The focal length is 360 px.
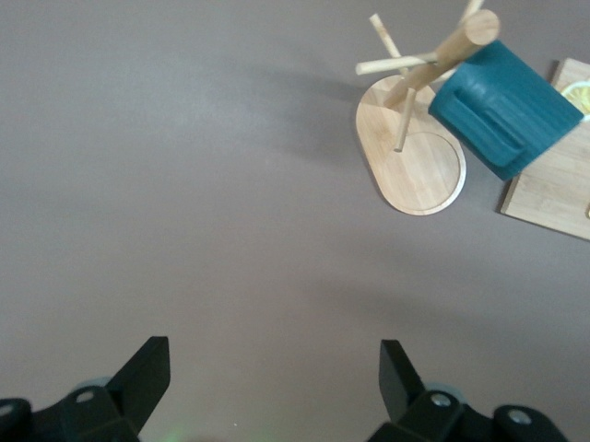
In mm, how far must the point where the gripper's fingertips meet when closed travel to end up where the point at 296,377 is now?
496

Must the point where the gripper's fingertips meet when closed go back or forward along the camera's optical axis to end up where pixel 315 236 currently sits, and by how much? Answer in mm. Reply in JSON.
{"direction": "forward", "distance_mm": 414}

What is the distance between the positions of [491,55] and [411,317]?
0.425 metres

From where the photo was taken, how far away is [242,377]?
62.0cm

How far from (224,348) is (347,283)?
0.783 feet

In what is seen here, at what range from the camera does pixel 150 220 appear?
58.0 cm

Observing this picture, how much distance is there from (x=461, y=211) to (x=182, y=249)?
0.455 m

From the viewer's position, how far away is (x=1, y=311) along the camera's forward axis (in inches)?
24.09

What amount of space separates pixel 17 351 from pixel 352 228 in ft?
2.037

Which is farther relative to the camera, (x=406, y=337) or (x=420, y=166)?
(x=406, y=337)

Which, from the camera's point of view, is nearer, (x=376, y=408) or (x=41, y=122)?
(x=41, y=122)

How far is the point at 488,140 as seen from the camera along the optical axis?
283mm

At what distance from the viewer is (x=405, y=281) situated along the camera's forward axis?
0.587 metres

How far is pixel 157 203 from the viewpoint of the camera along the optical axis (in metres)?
0.575

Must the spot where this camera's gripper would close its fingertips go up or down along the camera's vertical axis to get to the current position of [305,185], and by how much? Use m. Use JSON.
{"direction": "up", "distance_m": 0.124}

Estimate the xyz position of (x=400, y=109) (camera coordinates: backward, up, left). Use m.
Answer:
(-0.534, 0.174, -0.154)

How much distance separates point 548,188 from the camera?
0.542 metres

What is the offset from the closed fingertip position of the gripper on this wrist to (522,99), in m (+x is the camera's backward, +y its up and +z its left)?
(-0.114, 0.161, -0.187)

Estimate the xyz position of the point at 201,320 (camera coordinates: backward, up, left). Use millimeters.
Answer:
(-605, -163, 164)

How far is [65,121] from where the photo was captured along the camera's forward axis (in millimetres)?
559

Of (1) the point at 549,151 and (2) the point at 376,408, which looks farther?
(2) the point at 376,408

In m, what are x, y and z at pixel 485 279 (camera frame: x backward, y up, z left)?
(-0.583, -0.090, -0.308)

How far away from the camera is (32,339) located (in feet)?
2.031

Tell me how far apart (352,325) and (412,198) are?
0.232 metres

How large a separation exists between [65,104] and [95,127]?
5.7 cm
